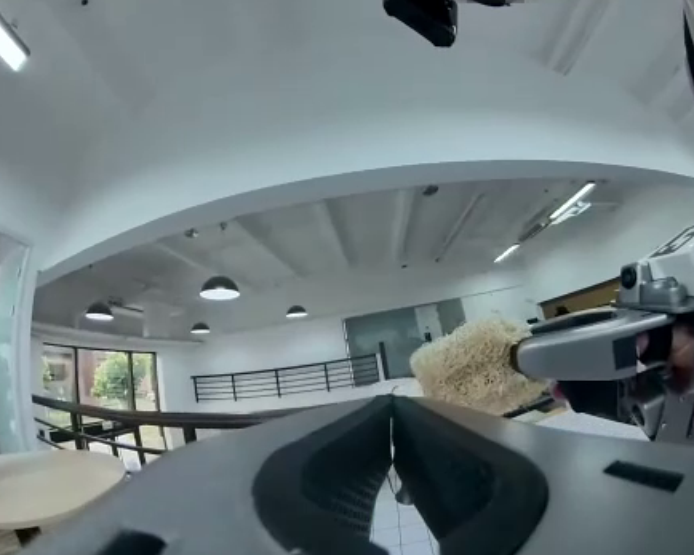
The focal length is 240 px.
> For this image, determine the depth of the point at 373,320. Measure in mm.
6832 mm
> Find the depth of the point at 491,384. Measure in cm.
14.3 cm
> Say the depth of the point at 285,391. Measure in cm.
652.6 cm
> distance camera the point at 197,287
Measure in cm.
606.5 cm
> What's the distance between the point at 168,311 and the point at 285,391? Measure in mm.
3665 mm
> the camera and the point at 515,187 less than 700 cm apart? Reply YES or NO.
YES
